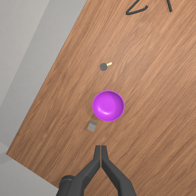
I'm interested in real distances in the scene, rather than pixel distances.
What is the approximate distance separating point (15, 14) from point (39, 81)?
2.433 ft

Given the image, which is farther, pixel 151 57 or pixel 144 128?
pixel 144 128

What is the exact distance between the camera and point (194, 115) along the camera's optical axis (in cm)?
37.3

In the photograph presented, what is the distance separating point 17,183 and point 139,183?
192.4cm

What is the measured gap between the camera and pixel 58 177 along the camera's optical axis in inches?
18.61

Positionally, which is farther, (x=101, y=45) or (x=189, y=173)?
(x=189, y=173)

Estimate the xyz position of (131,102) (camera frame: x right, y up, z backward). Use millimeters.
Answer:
(120, -14, -387)

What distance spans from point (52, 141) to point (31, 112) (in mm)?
149

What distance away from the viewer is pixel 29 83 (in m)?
1.27

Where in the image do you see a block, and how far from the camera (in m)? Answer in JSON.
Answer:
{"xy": [92, 126], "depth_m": 0.390}

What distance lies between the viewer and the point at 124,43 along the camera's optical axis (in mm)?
358

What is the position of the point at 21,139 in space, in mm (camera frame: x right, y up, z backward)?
(-324, -177, -460)

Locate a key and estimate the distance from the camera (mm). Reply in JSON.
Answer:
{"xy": [104, 66], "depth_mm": 373}

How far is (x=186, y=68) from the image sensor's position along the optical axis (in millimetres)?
352

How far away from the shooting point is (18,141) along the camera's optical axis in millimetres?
463

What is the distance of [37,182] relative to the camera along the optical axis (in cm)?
150.1

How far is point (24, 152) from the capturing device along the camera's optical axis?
46.9cm

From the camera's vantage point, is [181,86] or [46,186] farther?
[46,186]

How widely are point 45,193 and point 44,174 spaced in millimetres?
1525

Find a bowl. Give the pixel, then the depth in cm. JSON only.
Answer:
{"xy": [108, 105], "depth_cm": 39.4}
